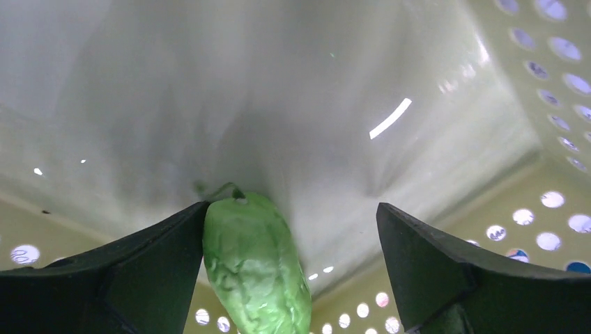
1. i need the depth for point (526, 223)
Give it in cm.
Depth: 14.3 centimeters.
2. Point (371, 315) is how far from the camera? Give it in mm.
171 millimeters, roughly.
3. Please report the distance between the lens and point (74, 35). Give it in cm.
Approximately 10.0 centimeters.
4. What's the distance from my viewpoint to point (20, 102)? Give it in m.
I'd estimate 0.110 meters.
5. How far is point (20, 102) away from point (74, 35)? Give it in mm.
Roughly 36 millimeters.
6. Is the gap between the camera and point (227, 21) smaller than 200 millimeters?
yes
